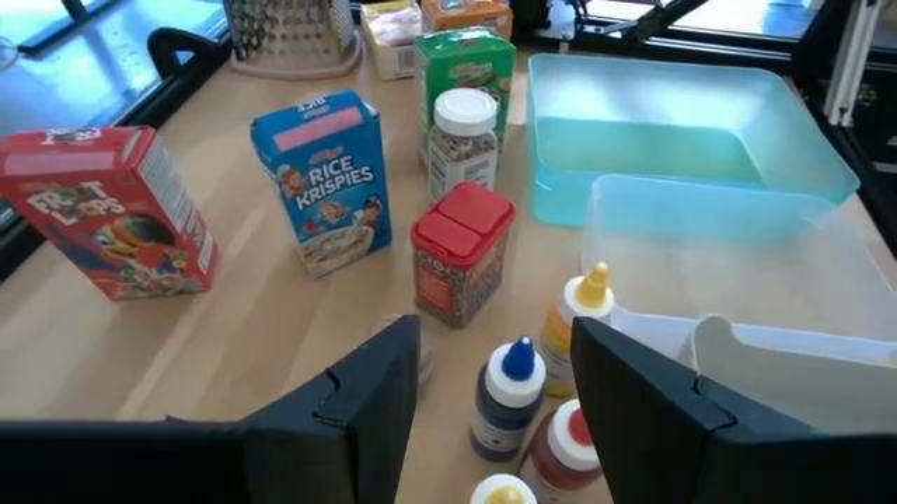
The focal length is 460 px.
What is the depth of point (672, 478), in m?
0.066
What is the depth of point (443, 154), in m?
0.347
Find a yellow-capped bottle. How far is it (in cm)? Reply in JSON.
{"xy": [586, 296], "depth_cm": 23.4}
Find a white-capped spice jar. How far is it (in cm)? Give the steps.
Position in the image: (463, 151)
Opposite edges: (429, 144), (498, 144)
Span in pixels = 498 - 429 = 69 px
Real span ~ 5.3 cm
Depth = focal length * real span / span in pixels = 460 * 5.3 / 69 = 35.3 cm
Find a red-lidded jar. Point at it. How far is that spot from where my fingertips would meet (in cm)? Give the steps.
Where the fingertips would meet: pixel (494, 336), depth ~ 11.0 cm
Red-lidded jar: pixel (459, 233), depth ~ 28.6 cm
Ahead = object depth - fingertip depth = 28.6 - 11.0 = 17.6 cm
Right of the fingertips ~ -0.6 cm
Down from the fingertips ~ -3.4 cm
Distance = sqrt(ahead**2 + right**2 + down**2) = sqrt(17.6**2 + (-0.6)**2 + (-3.4)**2) = 17.9 cm
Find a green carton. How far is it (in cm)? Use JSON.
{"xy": [466, 56], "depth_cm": 35.4}
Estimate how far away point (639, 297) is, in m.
0.360
